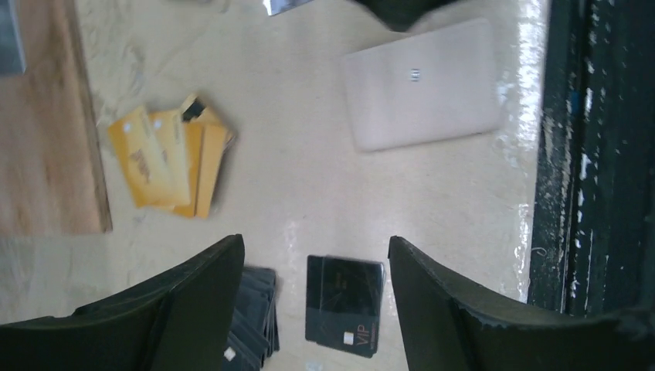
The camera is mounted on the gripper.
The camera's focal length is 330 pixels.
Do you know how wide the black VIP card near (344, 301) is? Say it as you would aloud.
three inches
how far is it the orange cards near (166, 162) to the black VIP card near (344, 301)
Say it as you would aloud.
eight inches
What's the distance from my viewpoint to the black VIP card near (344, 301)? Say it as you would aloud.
twelve inches
